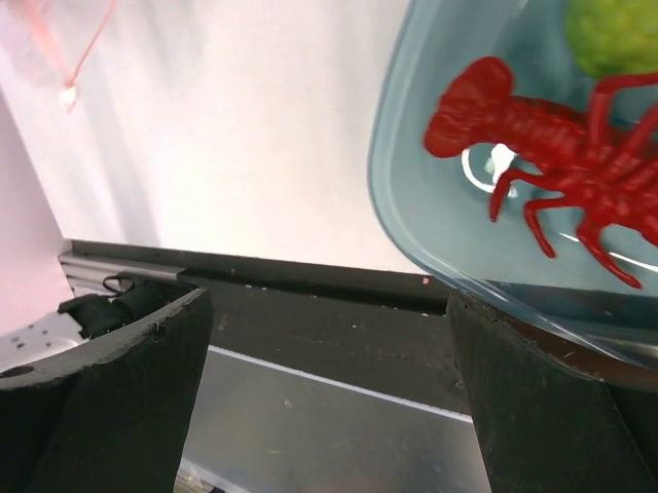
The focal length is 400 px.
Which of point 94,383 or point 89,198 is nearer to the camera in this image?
point 94,383

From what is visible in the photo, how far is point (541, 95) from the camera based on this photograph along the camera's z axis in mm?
273

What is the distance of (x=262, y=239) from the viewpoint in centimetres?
49.3

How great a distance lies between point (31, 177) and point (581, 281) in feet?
2.959

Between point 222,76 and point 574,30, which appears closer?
point 574,30

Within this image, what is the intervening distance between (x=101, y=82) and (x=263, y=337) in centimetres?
40.5

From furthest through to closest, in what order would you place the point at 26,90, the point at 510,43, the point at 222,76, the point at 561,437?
the point at 26,90 → the point at 222,76 → the point at 510,43 → the point at 561,437

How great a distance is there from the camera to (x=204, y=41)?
1.394 ft

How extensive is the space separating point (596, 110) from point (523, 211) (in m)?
0.103

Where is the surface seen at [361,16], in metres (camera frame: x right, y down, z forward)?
(0.026, -0.190, 0.333)

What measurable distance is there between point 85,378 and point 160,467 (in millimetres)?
46

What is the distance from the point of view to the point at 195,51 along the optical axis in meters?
0.436

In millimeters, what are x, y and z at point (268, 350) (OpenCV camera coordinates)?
(-85, 147, 562)

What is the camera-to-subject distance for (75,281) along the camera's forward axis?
0.818 meters

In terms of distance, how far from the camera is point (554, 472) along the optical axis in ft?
0.255

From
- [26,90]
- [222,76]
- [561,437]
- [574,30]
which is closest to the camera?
[561,437]

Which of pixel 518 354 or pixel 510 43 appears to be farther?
pixel 510 43

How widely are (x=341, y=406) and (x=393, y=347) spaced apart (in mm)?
138

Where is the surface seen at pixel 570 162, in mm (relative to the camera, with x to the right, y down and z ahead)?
(150, -51, 248)

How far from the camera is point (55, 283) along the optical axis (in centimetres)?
81.5

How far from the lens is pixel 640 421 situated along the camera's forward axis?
2.21 inches

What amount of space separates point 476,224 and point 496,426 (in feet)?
0.880

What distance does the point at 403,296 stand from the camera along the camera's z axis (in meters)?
0.421
